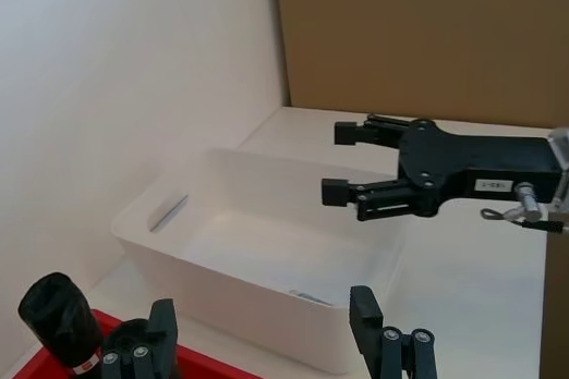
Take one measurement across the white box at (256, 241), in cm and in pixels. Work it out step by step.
True size: about 21.1 cm
Endpoints: (223, 327), (289, 159)
Size in the image = sqrt((289 - 223)^2 + (327 - 159)^2) = 180 px
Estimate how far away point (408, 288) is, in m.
0.49
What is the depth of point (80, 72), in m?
0.51
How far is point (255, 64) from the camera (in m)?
0.85
